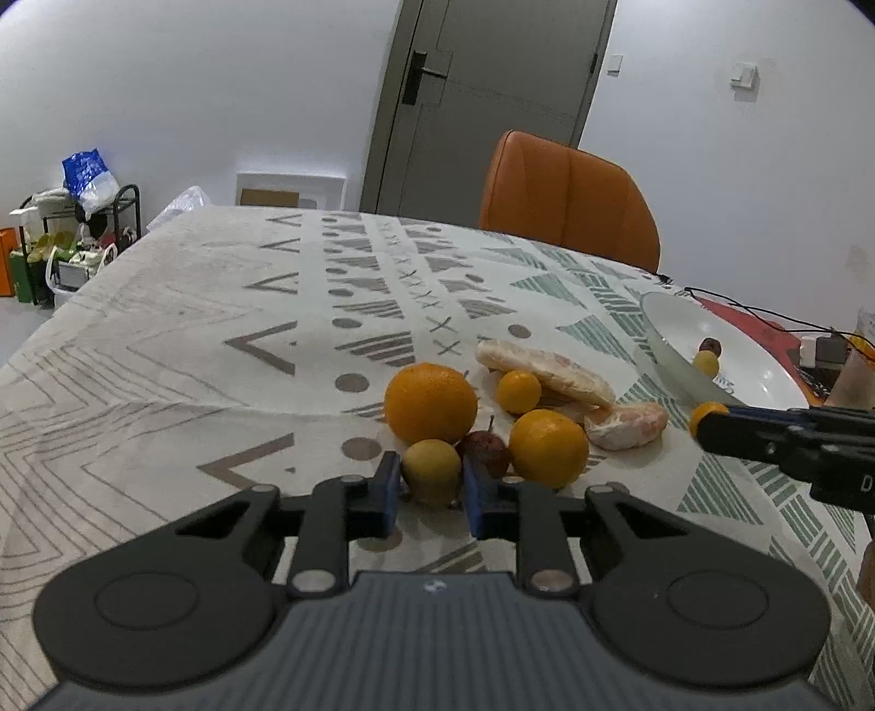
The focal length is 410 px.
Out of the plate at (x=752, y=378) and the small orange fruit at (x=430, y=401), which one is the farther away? Given the plate at (x=752, y=378) and the small orange fruit at (x=430, y=401), the farther one from the lens is the plate.
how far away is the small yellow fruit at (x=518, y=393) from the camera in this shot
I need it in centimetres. The range from the camera to the small yellow fruit at (x=518, y=393) is 22 centimetres.
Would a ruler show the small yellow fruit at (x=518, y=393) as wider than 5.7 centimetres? nope
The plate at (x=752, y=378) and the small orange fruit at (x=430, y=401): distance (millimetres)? Measured in 3D, the distance from the plate at (x=752, y=378) to the small orange fruit at (x=430, y=401) is 371 millimetres.
